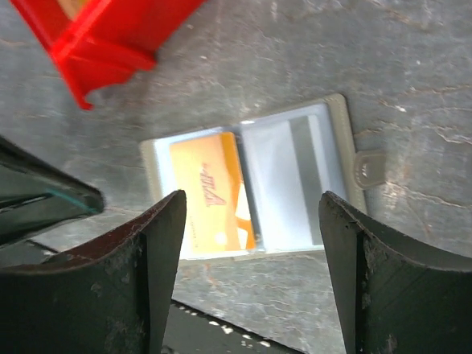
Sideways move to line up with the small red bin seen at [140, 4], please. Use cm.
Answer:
Something like 6.6 cm left.
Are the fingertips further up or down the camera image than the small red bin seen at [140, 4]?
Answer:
The fingertips are further down in the camera image.
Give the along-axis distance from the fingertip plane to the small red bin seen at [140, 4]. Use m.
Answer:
About 0.113 m, forward only.
